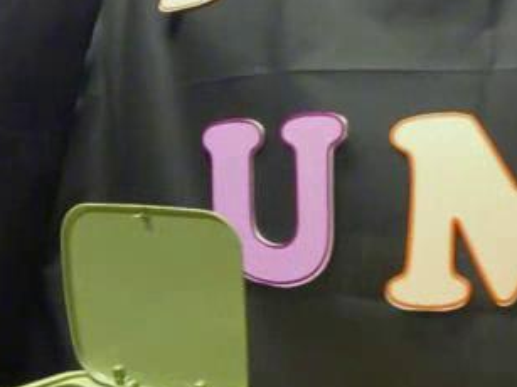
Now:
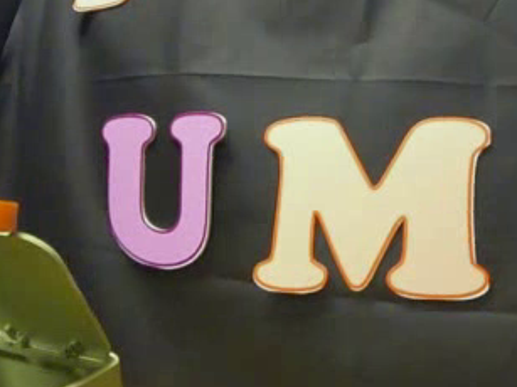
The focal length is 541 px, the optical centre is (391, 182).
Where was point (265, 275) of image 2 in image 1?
[399, 291]
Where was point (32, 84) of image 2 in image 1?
[120, 93]
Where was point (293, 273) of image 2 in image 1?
[432, 288]
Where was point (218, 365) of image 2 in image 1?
out of view
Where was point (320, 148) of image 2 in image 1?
[456, 147]
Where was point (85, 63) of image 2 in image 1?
[177, 66]
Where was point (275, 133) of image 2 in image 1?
[402, 132]
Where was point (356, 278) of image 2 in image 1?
[503, 291]
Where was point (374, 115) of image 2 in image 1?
[513, 107]
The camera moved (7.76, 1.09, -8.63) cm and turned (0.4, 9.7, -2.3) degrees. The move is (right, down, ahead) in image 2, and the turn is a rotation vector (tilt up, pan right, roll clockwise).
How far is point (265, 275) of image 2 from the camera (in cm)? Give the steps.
In image 1: (399, 291)
Lens distortion: too large to triangulate
Estimated depth ≈ 80.2 cm
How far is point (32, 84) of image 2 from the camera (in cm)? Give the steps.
In image 1: (120, 93)
Lens distortion: too large to triangulate
Estimated depth ≈ 99.9 cm
